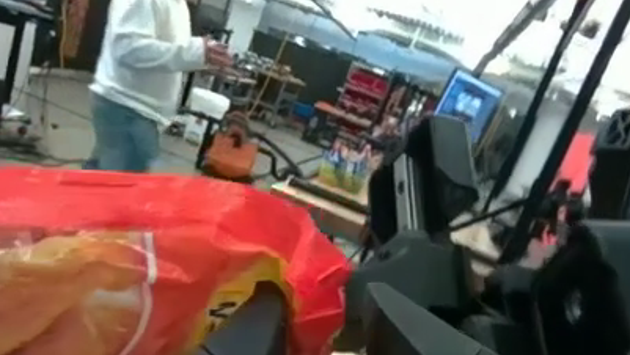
1. From the camera's point of view, is the spot at pixel (481,91) or the spot at pixel (249,95) farther away? Tell me briefly.
The spot at pixel (249,95) sits farther back.
2. Depth estimate for the spot at pixel (377,7), please. [m] Tell me briefly.
That's 5.50 meters.
3. What distance is the spot at pixel (264,3) from the camera at? [m] Tell me briefly.
Somewhere near 5.77 meters.
4. camera to the spot at pixel (468,43) distance pls
[m] Tell me briefly.
5.33 meters.
5. In this image, is the spot at pixel (274,33) over 4.2 meters away from the camera? Return a boolean.
true
6. Does the spot at pixel (608,255) lie beyond 0.05 meters of the camera? Return a boolean.
true
